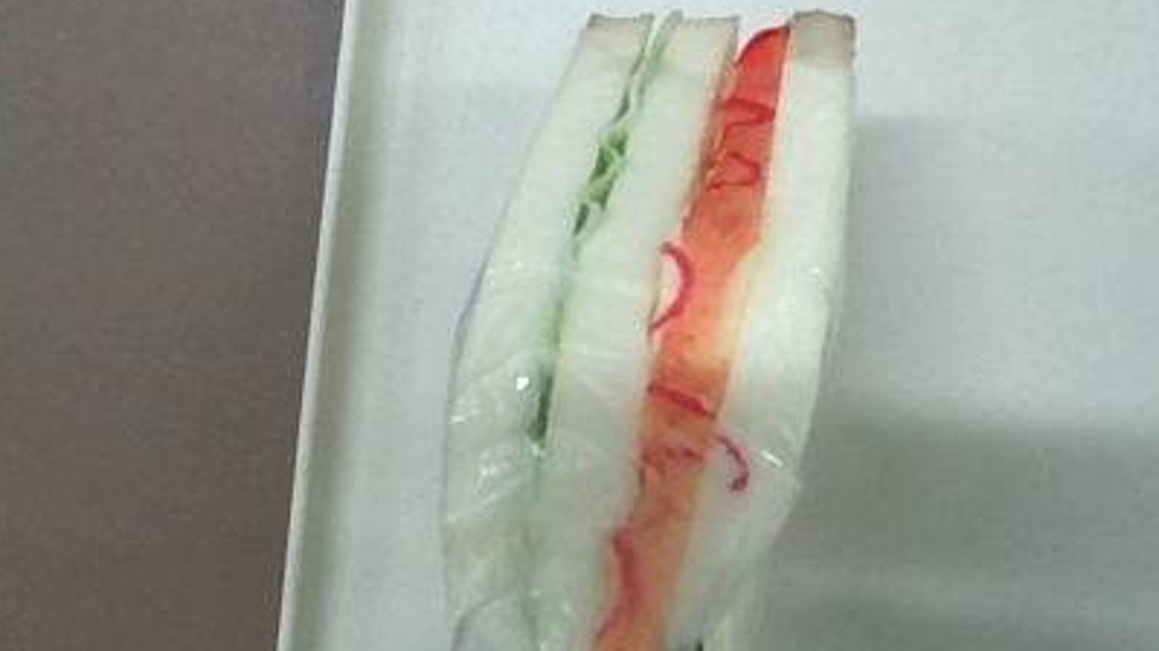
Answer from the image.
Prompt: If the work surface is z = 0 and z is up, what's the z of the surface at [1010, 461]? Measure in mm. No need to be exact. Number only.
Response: 0

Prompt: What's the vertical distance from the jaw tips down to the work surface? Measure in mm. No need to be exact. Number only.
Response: 96

